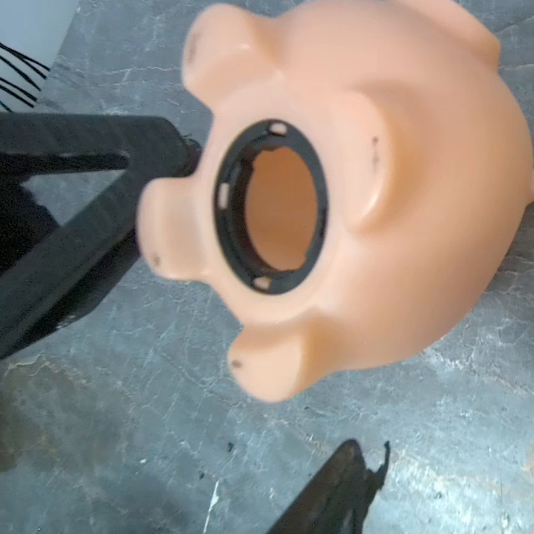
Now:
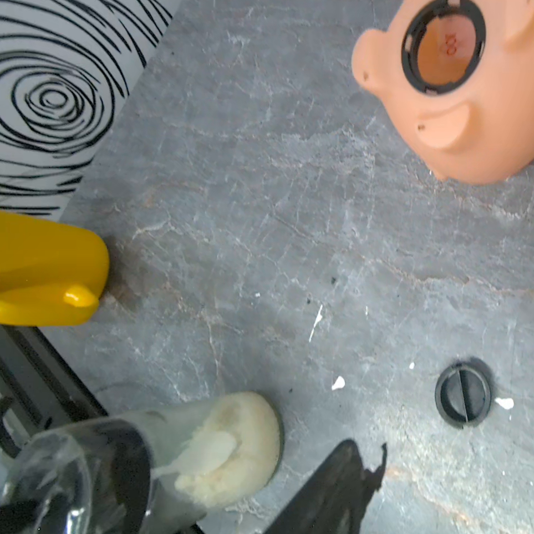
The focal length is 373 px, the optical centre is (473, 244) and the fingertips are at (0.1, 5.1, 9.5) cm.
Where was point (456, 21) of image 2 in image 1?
[292, 157]
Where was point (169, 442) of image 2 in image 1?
out of view
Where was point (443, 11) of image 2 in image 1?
[269, 144]
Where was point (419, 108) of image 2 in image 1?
[244, 315]
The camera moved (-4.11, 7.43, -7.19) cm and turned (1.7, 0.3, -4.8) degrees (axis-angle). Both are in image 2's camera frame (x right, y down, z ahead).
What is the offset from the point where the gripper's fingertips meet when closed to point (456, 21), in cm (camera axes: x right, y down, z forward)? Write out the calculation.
Match in image 1: (292, 157)
Lens distortion: small
Corrected for the turn = (292, 157) rotated by (-1.7, -0.3, 4.8) degrees = (298, 154)
Shift in x = 298 − 456 = -158 px
Pixels from centre = 298 − 473 = -175 px
Depth = (focal length × move right − pixels from centre × move ahead) ÷ shift = (373 × (-4.11) − (-175) × (-7.19)) ÷ (-158) = (-1533.03 − 1258.25) ÷ (-158) = -2791.28 ÷ (-158) = 17.7 cm
Right of the camera ≈ -0.8 cm
Down from the camera ≈ -9.9 cm
From the fingertips = (right, down, depth) − fingertips = (-0.8, -9.9, 17.7) − (0.1, 5.1, 9.5) = (-0.9, -15.0, 8.2) cm
Between the fingers? no
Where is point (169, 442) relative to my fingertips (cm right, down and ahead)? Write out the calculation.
Match in image 1: out of view, so can't triangulate
Estimated depth ≈ 19.9 cm
Right of the camera ≈ -16.2 cm
Down from the camera ≈ 9.9 cm
From the fingertips = (right, down, depth) − fingertips = (-16.2, 9.9, 19.9) − (0.1, 5.1, 9.5) = (-16.3, 4.8, 10.4) cm
Between the fingers? no
